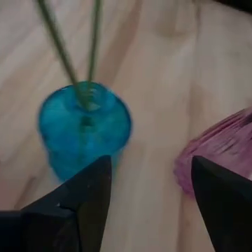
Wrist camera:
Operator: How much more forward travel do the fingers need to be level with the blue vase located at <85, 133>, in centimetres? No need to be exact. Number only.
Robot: 5
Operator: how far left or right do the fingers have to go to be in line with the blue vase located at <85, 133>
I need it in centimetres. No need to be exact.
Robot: 4 to the left
